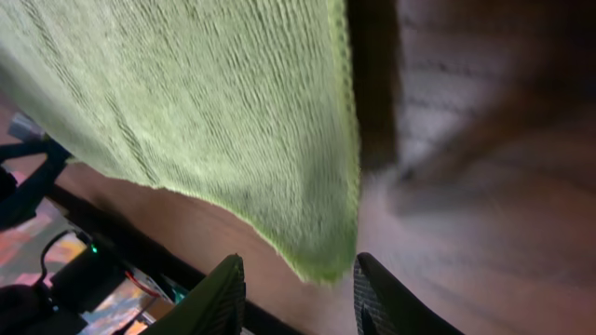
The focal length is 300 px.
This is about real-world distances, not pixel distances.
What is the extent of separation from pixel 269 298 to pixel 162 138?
0.479ft

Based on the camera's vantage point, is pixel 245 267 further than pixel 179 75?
Yes

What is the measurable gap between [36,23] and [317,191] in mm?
156

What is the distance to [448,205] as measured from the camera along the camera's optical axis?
83 mm

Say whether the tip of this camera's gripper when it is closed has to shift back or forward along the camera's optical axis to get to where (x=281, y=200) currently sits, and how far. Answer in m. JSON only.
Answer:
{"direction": "forward", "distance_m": 0.028}

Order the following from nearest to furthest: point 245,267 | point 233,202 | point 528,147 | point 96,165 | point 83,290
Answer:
1. point 528,147
2. point 233,202
3. point 245,267
4. point 96,165
5. point 83,290

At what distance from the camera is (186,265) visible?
12.34 inches

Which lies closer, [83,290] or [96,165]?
[96,165]

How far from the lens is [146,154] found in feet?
0.556

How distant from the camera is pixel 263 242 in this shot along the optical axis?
0.168 meters

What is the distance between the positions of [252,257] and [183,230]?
7.7 centimetres

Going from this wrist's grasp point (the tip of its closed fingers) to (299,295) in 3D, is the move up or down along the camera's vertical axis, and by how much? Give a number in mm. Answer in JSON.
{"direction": "down", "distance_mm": 47}

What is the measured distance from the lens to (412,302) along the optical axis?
63mm

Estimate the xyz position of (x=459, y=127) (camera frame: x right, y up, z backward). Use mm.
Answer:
(37, 9, -67)

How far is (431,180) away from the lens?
0.080 m

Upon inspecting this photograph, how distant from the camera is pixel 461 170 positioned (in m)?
0.074

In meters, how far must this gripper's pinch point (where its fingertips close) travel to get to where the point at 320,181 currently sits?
0.032

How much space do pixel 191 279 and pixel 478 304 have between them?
0.275m

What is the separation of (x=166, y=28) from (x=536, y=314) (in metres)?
0.145

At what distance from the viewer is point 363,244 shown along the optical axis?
116 mm

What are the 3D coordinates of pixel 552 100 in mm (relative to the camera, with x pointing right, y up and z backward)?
(47, 12, -55)

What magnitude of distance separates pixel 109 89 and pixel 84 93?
32 mm

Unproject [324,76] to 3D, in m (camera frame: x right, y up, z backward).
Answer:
(0.007, 0.023, -0.076)

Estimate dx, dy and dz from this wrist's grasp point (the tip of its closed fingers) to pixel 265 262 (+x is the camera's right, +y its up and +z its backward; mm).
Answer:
(-18, -25, -91)

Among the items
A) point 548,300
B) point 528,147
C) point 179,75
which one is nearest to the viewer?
point 528,147

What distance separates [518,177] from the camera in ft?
0.220

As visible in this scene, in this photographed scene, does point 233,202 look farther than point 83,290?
No
